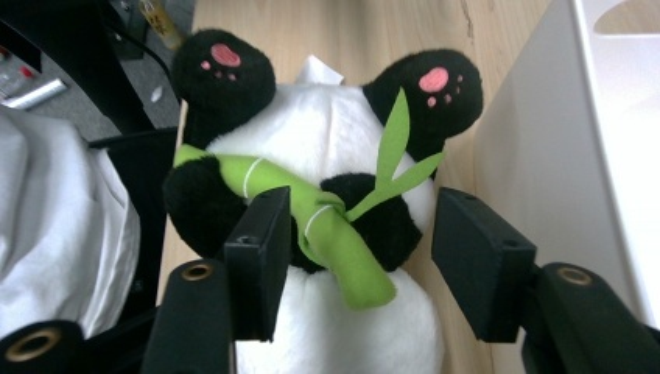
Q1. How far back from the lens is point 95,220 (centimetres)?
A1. about 31.7 cm

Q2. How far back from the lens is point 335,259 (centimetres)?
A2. about 12.8 cm

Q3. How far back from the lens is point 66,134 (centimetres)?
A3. about 35.1 cm

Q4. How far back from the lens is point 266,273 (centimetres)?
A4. about 7.2 cm

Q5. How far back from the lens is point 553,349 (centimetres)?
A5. about 6.2 cm

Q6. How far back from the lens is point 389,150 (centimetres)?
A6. about 12.4 cm

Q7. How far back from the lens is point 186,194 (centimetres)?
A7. about 14.9 cm

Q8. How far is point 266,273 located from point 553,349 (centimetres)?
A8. about 5.7 cm

